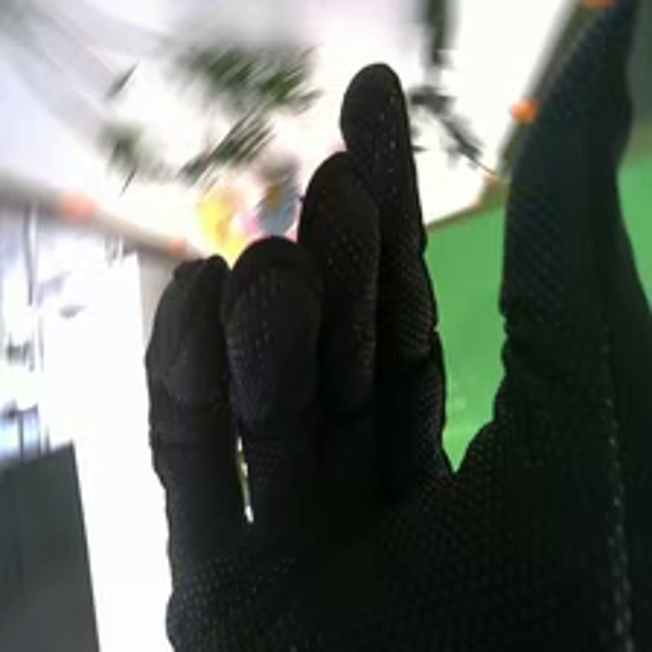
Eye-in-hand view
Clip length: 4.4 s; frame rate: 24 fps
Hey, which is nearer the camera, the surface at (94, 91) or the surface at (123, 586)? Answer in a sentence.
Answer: Comparing the surface at (94, 91) and the surface at (123, 586), the smaller distance from the camera belongs to the surface at (94, 91).
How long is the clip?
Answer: The clip is 4.4 s long.
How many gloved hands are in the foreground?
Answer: There is one gloved hand in the foreground.
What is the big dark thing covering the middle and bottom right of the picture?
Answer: It is a black glove with a dotted texture.
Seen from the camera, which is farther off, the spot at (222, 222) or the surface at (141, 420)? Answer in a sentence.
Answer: For the spot at (222, 222) versus the surface at (141, 420), the deeper object is the surface at (141, 420).
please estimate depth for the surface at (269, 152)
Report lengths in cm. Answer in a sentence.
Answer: Measured from the camera, the surface at (269, 152) is 21.3 centimeters away.
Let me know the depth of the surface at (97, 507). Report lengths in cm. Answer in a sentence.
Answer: In this image, the depth of the surface at (97, 507) is roughly 274.6 centimeters.
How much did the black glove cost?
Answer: I can't tell what the glove cost from the photo.
